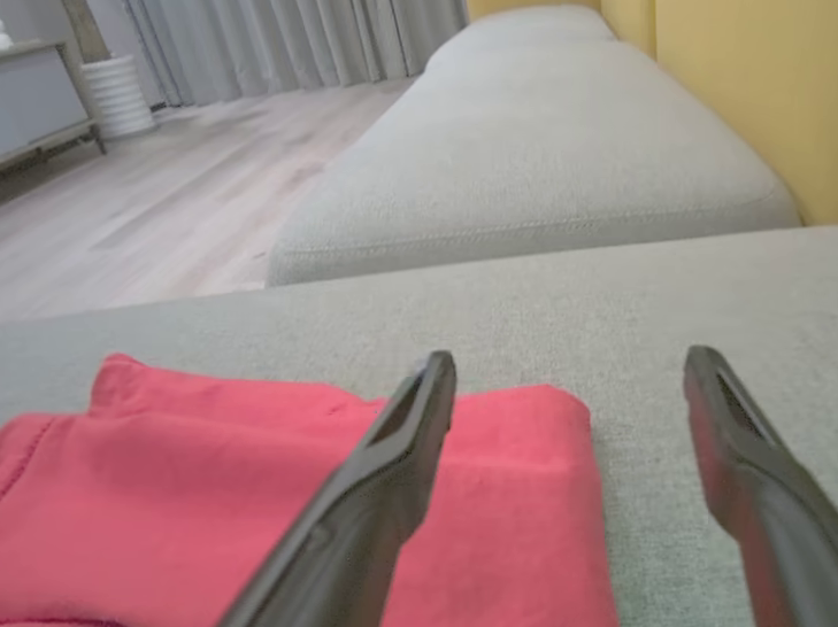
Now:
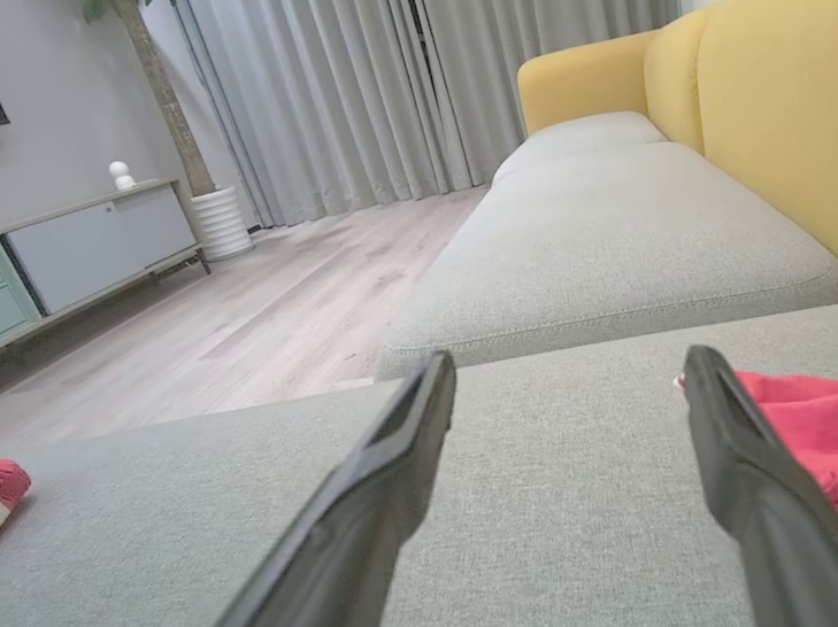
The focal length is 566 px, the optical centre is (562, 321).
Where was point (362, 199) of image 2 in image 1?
[283, 81]
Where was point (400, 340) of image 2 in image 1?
[294, 240]
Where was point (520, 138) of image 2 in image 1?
[460, 25]
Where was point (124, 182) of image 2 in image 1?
[0, 41]
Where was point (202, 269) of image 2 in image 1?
[97, 148]
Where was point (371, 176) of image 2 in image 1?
[294, 55]
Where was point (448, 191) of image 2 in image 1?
[380, 79]
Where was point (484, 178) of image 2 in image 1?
[419, 68]
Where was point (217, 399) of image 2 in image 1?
[108, 295]
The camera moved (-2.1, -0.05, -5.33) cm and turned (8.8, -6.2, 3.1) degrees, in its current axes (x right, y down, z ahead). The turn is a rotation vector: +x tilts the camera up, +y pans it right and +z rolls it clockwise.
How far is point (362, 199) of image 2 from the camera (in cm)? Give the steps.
In image 1: (283, 81)
Lens distortion: small
Corrected for the turn = (283, 81) rotated by (-8.8, 6.2, -3.1) degrees = (358, 198)
Shift in x = 358 − 362 = -4 px, too small to triangulate
Depth ≈ 377.7 cm
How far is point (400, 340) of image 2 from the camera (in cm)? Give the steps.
In image 1: (294, 240)
Lens distortion: small
Corrected for the turn = (294, 240) rotated by (-8.8, 6.2, -3.1) degrees = (366, 341)
Shift in x = 366 − 400 = -34 px
Pixels from centre = 366 − 562 = -196 px
Depth = (focal length × move right − pixels from centre × move ahead) ÷ shift = (566 × (-2.1) − (-196) × (-5.33)) ÷ (-34) = (-1188.6 − 1044.68) ÷ (-34) = -2233.28 ÷ (-34) = 65.7 cm
